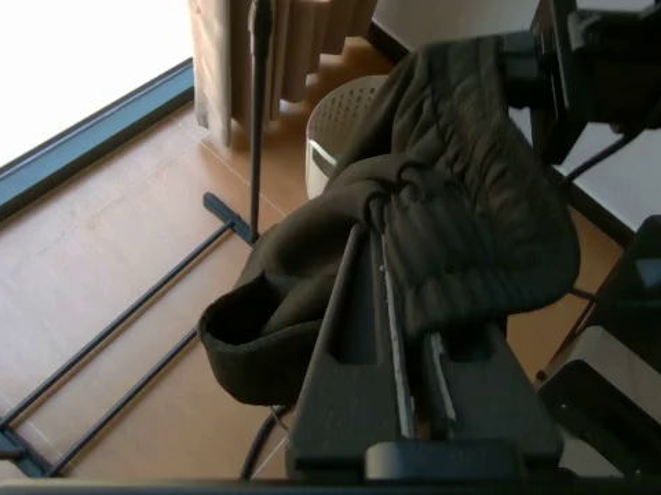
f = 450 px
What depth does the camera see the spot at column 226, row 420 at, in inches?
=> 44.8 in
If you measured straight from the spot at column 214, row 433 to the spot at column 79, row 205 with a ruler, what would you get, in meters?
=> 0.755 m
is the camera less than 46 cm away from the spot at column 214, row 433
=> nope
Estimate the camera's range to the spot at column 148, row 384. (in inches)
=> 45.2 in
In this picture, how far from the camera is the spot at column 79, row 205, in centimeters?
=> 133.0 cm
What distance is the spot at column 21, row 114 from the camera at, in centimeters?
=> 134.1 cm
